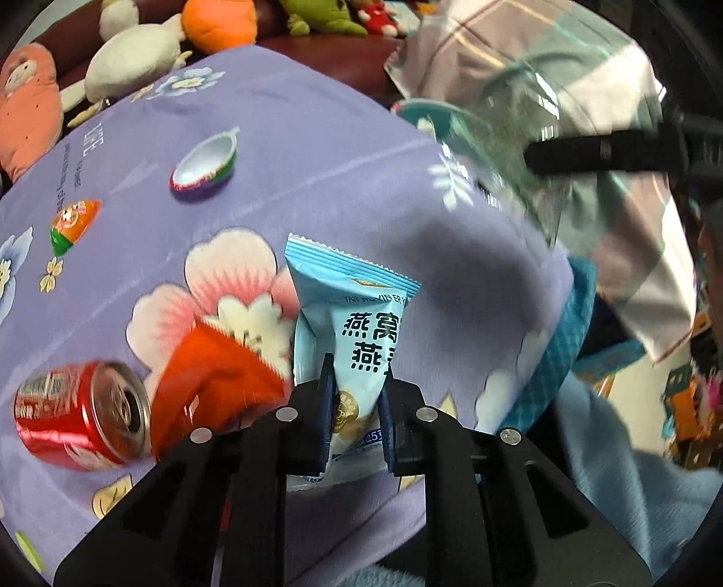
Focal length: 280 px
Point x=591, y=288 sits 22.4 centimeters from the camera.
Point x=269, y=330 appears at a camera distance of 15.3 centimeters.
The camera is separated from point x=124, y=277 by 15.1 centimeters.
The estimated depth of point x=402, y=410 from the camera is 8.2 centimeters.
The distance between the lens and point x=404, y=362 is 15.4 centimeters.
